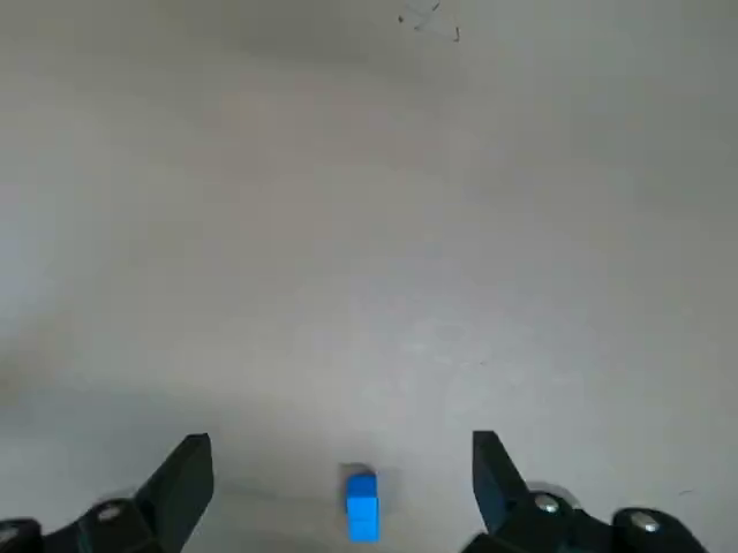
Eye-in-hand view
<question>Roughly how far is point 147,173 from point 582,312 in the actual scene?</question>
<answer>approx. 0.264 m</answer>
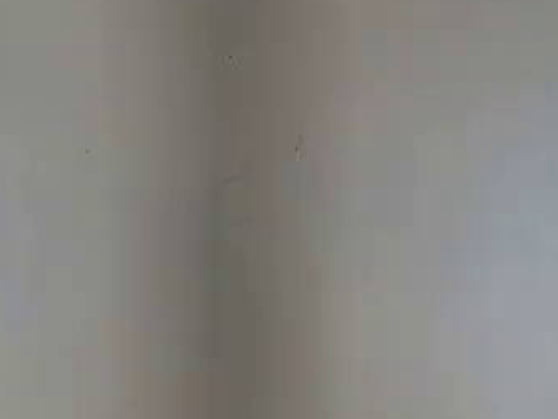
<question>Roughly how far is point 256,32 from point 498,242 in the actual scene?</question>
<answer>approx. 0.282 m</answer>
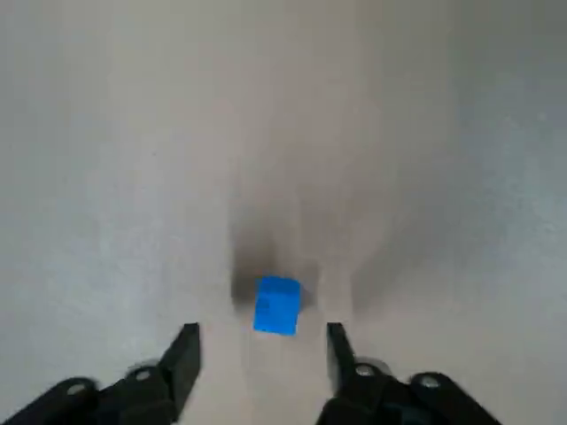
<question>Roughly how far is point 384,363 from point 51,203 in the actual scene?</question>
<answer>approx. 0.190 m</answer>
